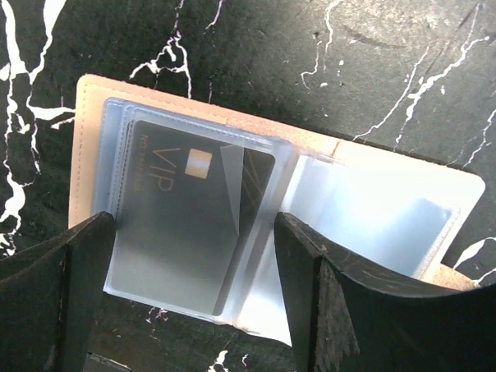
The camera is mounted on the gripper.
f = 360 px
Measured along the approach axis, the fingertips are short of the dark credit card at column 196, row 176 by 0.010 metres.
